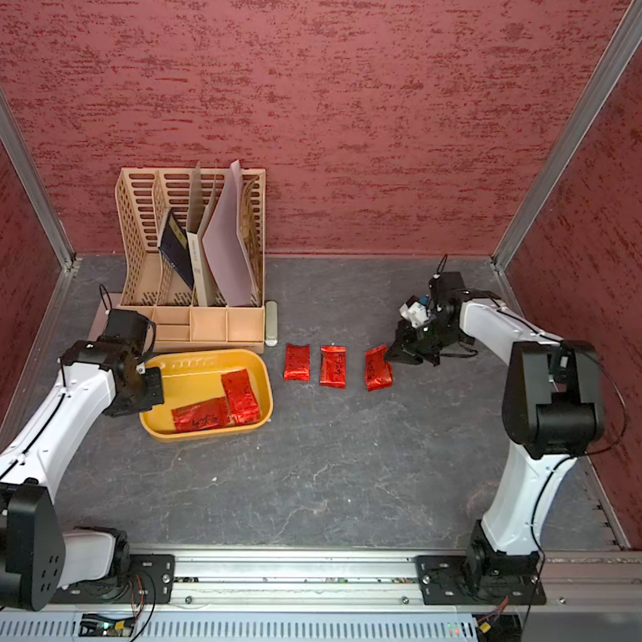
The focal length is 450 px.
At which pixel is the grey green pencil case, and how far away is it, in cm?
(271, 335), 103.6 cm
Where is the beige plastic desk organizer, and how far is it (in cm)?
(194, 239), 85.5 cm
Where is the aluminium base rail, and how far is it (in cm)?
(301, 614), 73.6 cm
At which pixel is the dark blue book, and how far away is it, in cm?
(174, 243), 101.5 cm
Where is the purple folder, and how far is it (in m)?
(225, 242), 0.965 m
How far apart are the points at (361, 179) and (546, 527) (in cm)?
79.4
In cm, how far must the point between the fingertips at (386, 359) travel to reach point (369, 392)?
8.2
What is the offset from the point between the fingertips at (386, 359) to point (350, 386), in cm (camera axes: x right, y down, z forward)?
-7.5, 6.0, 0.4
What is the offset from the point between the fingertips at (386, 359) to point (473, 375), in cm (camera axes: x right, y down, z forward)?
20.3, 4.2, 3.1
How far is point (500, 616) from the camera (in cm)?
72.6
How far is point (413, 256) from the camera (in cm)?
127.5
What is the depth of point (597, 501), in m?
0.868
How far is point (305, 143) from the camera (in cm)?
100.1
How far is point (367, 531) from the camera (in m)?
0.809
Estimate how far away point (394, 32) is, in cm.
82.8
